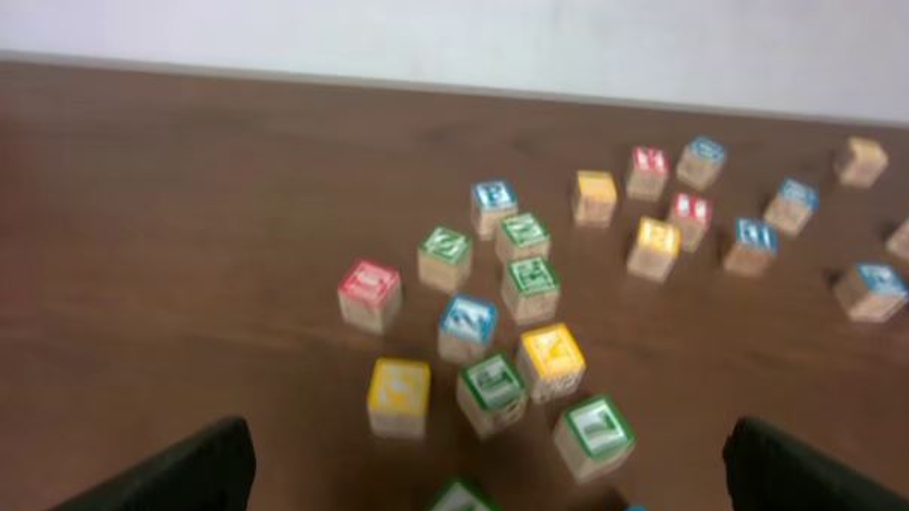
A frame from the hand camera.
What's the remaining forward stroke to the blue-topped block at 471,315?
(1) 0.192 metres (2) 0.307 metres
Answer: (1) 0.192 metres
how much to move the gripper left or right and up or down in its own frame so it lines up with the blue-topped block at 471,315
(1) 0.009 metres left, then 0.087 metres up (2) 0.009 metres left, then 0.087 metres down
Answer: (2) 0.009 metres left, then 0.087 metres down
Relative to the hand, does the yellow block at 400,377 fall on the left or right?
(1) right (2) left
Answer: (2) left
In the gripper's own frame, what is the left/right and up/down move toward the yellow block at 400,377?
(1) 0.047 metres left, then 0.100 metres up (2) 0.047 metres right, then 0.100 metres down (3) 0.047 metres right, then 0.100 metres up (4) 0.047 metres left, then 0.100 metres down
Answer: (4) 0.047 metres left, then 0.100 metres down
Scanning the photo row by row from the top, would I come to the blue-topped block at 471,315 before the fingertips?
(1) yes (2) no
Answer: (1) yes
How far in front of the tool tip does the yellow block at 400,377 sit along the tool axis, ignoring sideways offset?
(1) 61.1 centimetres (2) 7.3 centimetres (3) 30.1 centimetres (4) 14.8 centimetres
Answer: (4) 14.8 centimetres
